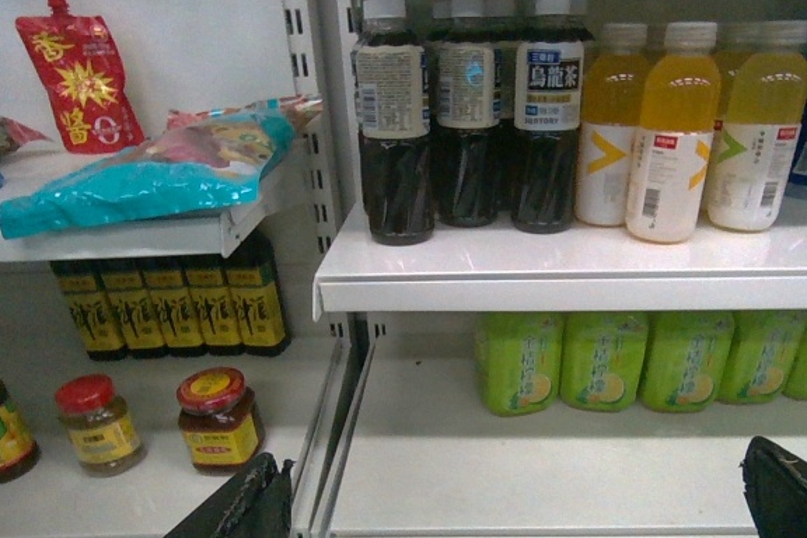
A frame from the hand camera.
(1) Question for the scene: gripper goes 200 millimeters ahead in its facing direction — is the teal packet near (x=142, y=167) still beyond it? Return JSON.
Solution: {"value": true}
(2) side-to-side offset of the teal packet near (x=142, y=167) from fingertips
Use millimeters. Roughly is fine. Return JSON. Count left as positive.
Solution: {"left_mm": 251}
